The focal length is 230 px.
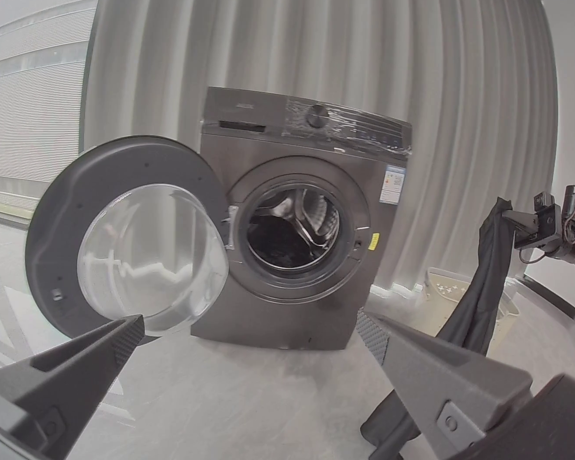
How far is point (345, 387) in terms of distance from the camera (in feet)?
2.295

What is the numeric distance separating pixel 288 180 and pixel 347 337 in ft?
2.046

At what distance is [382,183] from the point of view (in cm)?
62.2

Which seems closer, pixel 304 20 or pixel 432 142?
pixel 304 20

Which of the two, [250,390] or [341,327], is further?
[341,327]

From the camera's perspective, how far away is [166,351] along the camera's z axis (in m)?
0.661

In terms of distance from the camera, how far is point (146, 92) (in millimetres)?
724

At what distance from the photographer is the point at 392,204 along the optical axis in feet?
2.135

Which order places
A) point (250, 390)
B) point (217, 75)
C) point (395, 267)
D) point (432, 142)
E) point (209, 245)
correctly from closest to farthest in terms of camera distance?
point (209, 245)
point (250, 390)
point (217, 75)
point (432, 142)
point (395, 267)

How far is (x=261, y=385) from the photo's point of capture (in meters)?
0.654

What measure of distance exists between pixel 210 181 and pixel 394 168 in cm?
50.1

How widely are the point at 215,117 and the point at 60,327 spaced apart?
1.797 ft

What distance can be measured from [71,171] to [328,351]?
956 mm

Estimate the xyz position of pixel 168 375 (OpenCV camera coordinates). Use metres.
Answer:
(-0.346, 0.468, 0.585)

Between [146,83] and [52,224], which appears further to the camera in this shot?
[146,83]

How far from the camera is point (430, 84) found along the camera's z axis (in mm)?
946

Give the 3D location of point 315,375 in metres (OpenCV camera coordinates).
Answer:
(0.112, 0.505, 0.732)

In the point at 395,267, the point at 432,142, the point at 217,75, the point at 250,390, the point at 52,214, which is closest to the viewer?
the point at 52,214

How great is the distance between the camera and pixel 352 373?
762 mm

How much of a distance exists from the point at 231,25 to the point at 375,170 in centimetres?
82.3

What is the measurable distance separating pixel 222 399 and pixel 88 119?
1.228 m

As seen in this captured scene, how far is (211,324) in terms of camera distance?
72.7 cm

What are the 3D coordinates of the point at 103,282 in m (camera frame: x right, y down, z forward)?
(-0.295, 0.096, 0.294)
